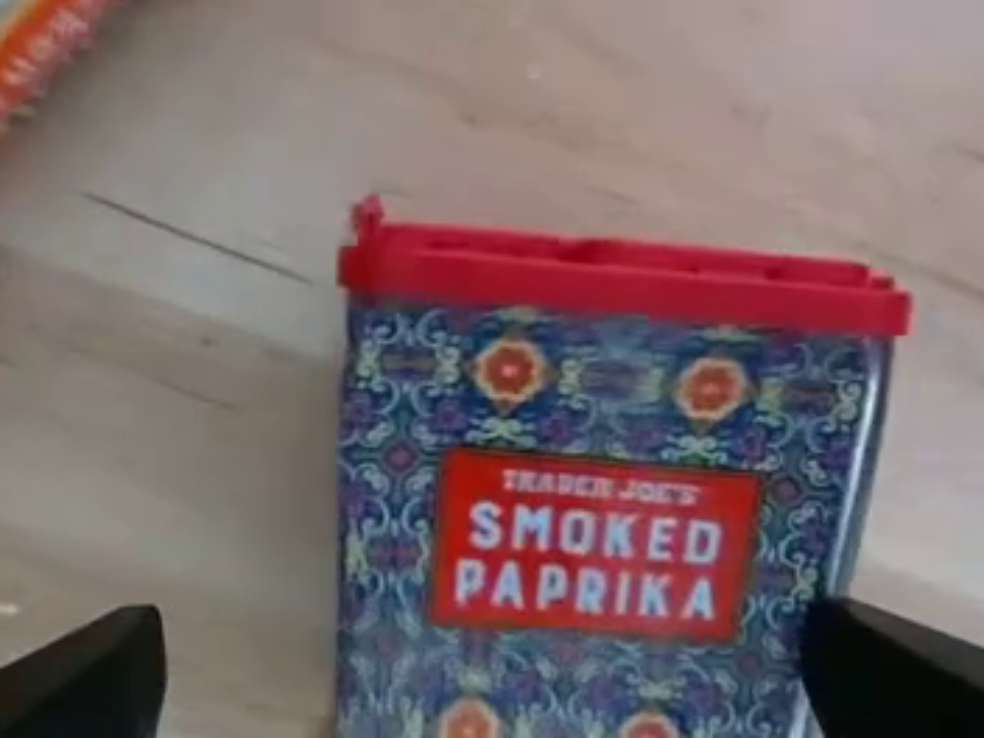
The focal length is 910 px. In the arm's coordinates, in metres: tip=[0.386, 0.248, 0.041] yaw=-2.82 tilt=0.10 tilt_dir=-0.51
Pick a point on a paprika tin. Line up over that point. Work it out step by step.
Paprika tin: pixel (608, 560)
Spot straight below the gripper: (507, 646)
Error right in the picture ≈ 0.012 m
Error up in the picture ≈ 0.011 m
Picture right, in the arm's axes = (cos(yaw), sin(yaw)) = (cos(-2.82), sin(-2.82)) = (-0.949, -0.316)
Picture up, in the arm's axes = (-sin(yaw), cos(yaw)) = (0.316, -0.949)
Move = error right × picture right + error up × picture up = 0.012 × (-0.949, -0.316) + 0.011 × (0.316, -0.949) = (-0.008, -0.014) m
Target = tip + move = (0.386, 0.248) + (-0.008, -0.014) = (0.378, 0.234) m
Length of the move = √((-0.008)² + (-0.014)²) = 0.016 m
Already lined up (within 0.02 m)? 0.016 < 0.02, so yes
